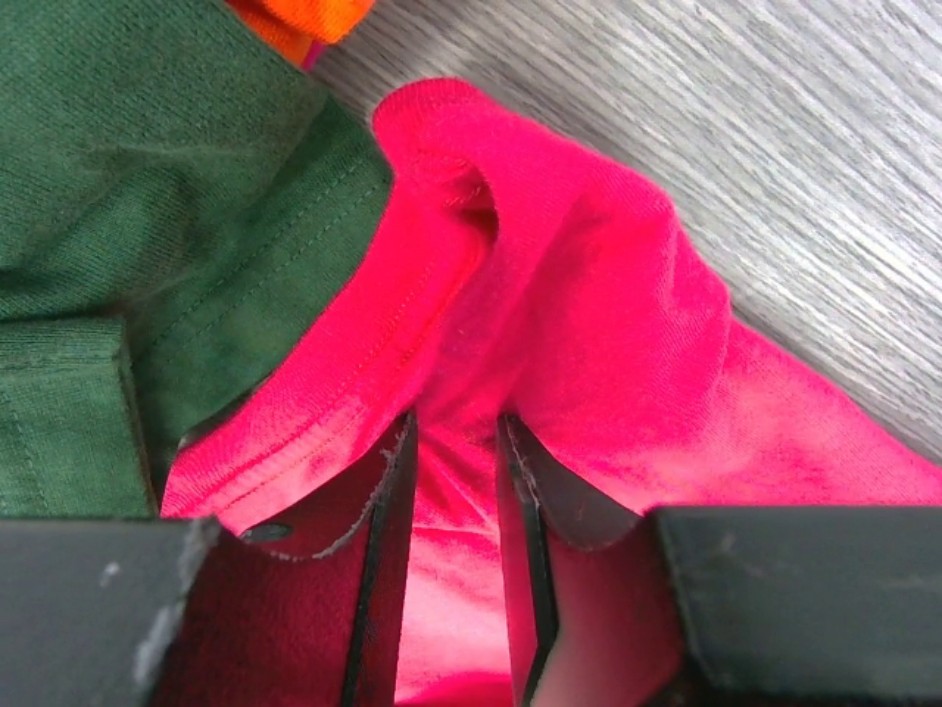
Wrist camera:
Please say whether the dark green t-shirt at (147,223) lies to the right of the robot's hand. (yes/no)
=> no
